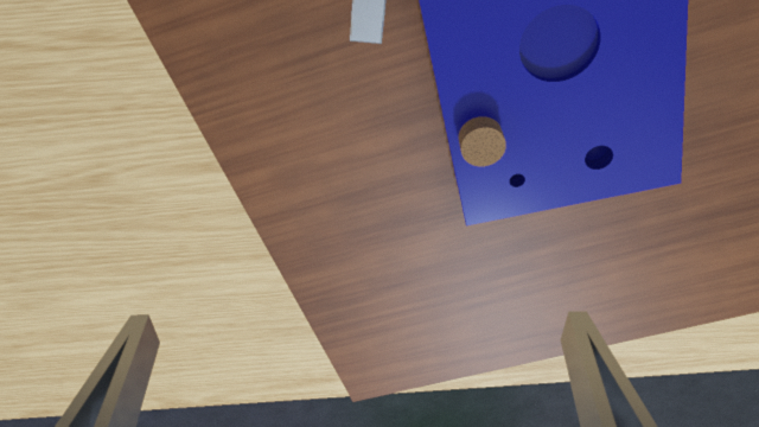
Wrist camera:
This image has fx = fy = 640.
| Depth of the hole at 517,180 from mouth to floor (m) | 0.01 |
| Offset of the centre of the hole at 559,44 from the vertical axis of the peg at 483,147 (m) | 0.07 |
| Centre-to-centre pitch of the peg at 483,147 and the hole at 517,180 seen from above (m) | 0.04 |
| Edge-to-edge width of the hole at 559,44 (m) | 0.04 |
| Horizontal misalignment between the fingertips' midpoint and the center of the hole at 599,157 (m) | 0.16 |
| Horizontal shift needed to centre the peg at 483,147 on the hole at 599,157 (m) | 0.07 |
